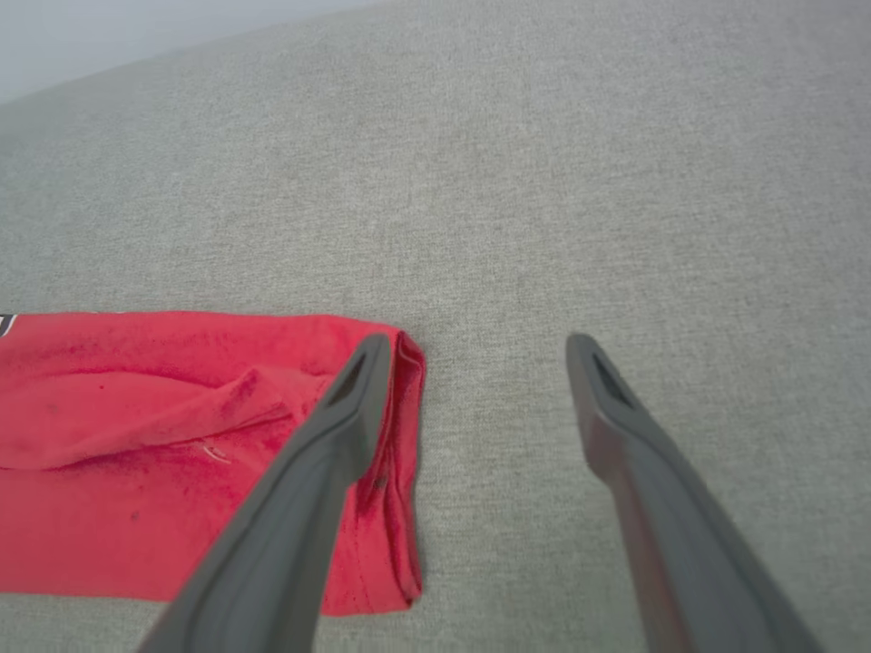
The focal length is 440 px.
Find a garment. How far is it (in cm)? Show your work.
Pixel: (93, 424)
Edge pixels: (155, 598), (159, 313)
Size in pixels = √((159 − 155)² + (598 − 313)²) = 285 px
True size ≈ 13.0 cm
Distance = focal length × true size ÷ size in pixels = 440 × 13.0 ÷ 285 = 20.1 cm
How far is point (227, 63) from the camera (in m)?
0.345
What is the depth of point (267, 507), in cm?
6.5
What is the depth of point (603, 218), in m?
0.210
